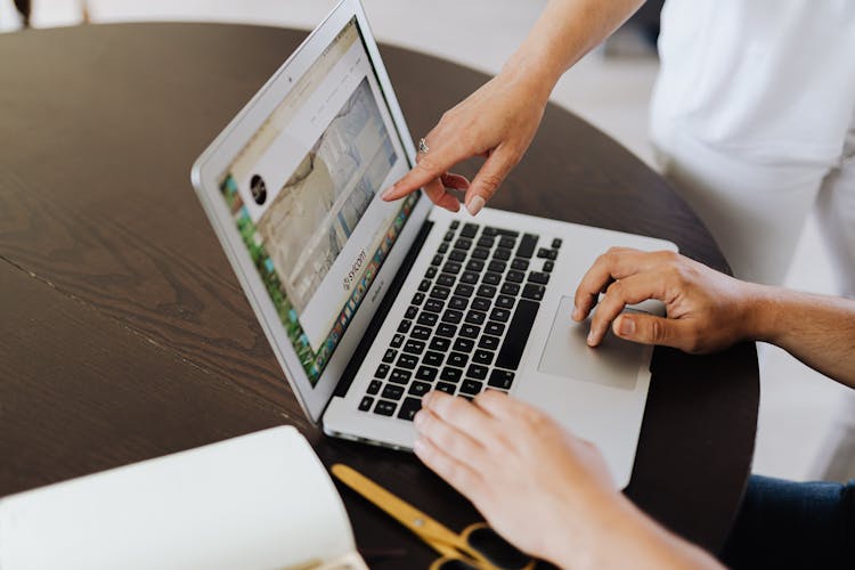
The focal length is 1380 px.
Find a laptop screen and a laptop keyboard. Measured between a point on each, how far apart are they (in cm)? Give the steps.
Laptop screen: pixel (320, 195), depth ≈ 106.5 cm
Laptop keyboard: pixel (464, 320), depth ≈ 112.1 cm
Difference in the image plane ≈ 14.9 cm
Depth difference = 112.1 - 106.5 = 5.6 cm
Straight-line distance = sqrt(difference in the image plane^2 + depth difference^2) = sqrt(14.9^2 + 5.6^2) = 15.9 cm
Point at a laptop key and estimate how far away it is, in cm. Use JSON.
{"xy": [518, 334], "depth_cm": 110.9}
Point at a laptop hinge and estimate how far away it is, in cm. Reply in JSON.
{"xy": [382, 311], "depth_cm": 112.7}
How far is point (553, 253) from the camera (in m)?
1.196
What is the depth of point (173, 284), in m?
1.177
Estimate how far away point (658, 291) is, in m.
1.090
